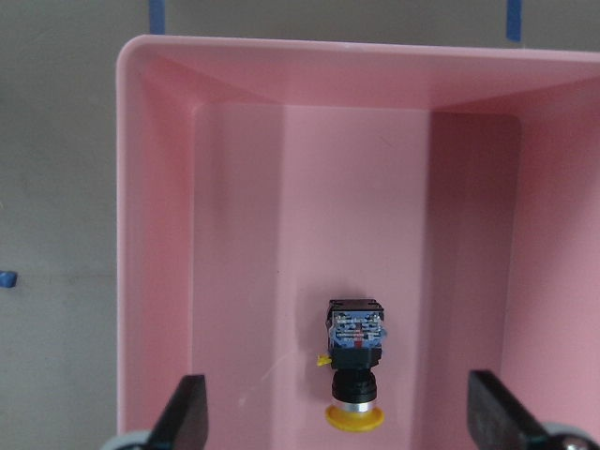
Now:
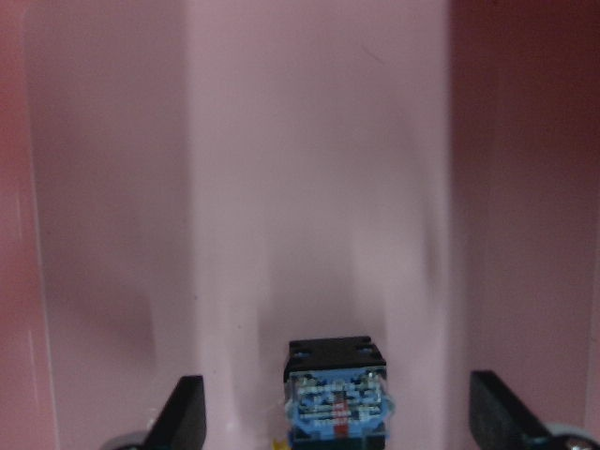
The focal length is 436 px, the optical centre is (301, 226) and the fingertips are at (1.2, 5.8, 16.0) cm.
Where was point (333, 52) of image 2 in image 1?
[364, 139]
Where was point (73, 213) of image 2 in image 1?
[214, 221]
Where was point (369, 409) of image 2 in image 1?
[374, 333]
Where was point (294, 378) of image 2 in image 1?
[335, 314]
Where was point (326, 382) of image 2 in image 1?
[351, 317]
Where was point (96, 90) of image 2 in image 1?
[233, 155]
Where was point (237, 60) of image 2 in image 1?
[311, 143]
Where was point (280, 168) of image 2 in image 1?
[329, 202]
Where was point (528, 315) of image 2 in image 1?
[468, 290]
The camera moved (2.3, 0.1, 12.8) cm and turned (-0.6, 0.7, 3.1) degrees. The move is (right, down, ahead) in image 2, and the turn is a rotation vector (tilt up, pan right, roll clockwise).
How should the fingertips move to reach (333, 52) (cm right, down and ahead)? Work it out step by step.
In image 1: (364, 139)
Lens distortion: small
With the camera's turn undone = (364, 139) rotated by (0.6, -0.7, -3.1) degrees = (354, 131)
Shift in y = 131 - 52 = 79 px
Pixels from centre = 131 - 226 = -95 px
Depth = (focal length × move down - pixels from centre × move ahead) / shift = (436 × 0.1 - (-95) × 12.8) / 79 = (43.6 - (-1216)) / 79 = 1259.6 / 79 = 15.9 cm
Right of the camera = (x - centre x) × depth / focal length = (333 - 301) × 15.9 / 436 = 1.2 cm
Down from the camera = (y - centre y) × depth / focal length = (52 - 226) × 15.9 / 436 = -6.3 cm
Offset = (right, down, depth) - fingertips = (1.2, -6.3, 15.9) - (1.2, 5.8, 16.0) = (0.0, -12.1, -0.1) cm
Between the fingers? no
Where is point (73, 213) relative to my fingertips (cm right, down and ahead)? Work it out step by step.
In image 1: (214, 221)
Lens distortion: small
With the camera's turn undone = (214, 221) rotated by (0.6, -0.7, -3.1) degrees = (208, 221)
Shift in x = 208 - 73 = 135 px
Pixels from centre = 208 - 301 = -93 px
Depth = (focal length × move right - pixels from centre × move ahead) / shift = (436 × 2.3 - (-93) × 12.8) / 135 = (1002.8 - (-1190.4)) / 135 = 2193.2 / 135 = 16.2 cm
Right of the camera = (x - centre x) × depth / focal length = (73 - 301) × 16.2 / 436 = -8.5 cm
Down from the camera = (y - centre y) × depth / focal length = (213 - 226) × 16.2 / 436 = -0.5 cm
Offset = (right, down, depth) - fingertips = (-8.5, -0.5, 16.2) - (1.2, 5.8, 16.0) = (-9.7, -6.3, 0.2) cm
Between the fingers? no
